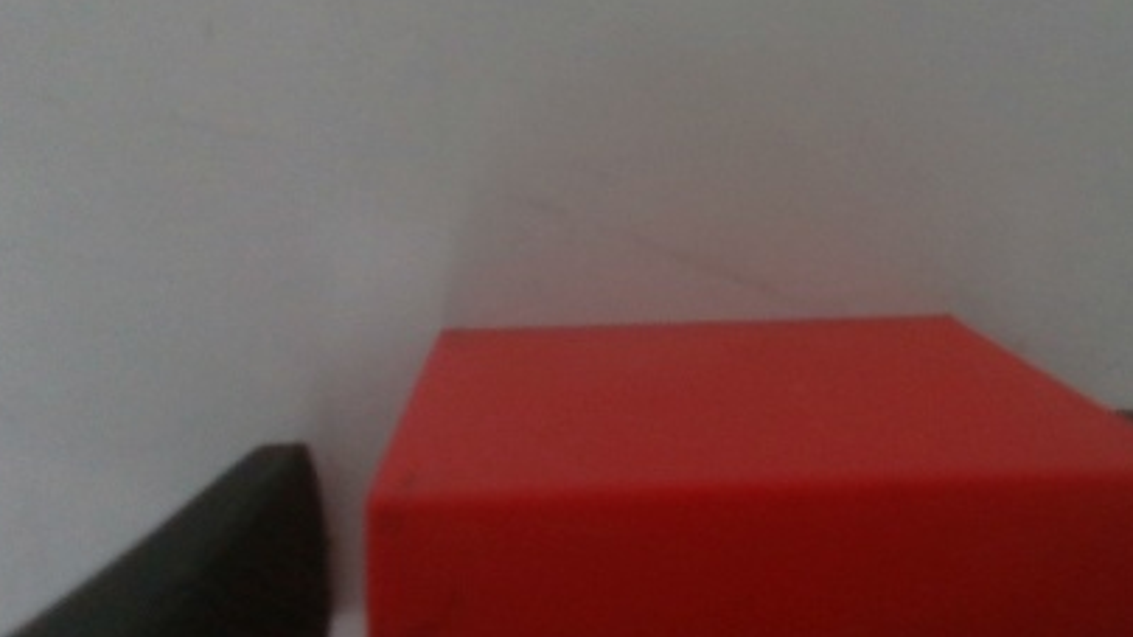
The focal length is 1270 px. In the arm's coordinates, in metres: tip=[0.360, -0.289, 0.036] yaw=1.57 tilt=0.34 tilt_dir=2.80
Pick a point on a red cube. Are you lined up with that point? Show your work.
Red cube: pixel (781, 512)
Spot straight below the gripper: (729, 513)
Offset right in the picture ≈ -0.002 m
Offset up in the picture ≈ 0.010 m
Picture right, in the arm's axes = (cos(yaw), sin(yaw)) = (cos(1.57), sin(1.57)) = (0.001, 1.000)
Picture up, in the arm's axes = (-sin(yaw), cos(yaw)) = (-1.000, 0.001)
Move = offset right × picture right + offset up × picture up = -0.002 × (0.001, 1.000) + 0.010 × (-1.000, 0.001) = (-0.010, -0.002) m
Goal = tip + move = (0.360, -0.289) + (-0.010, -0.002) = (0.350, -0.291) m
Distance to move = √((-0.010)² + (-0.002)²) = 0.010 m
Lined up (within 0.02 m)? 0.010 < 0.02, so yes
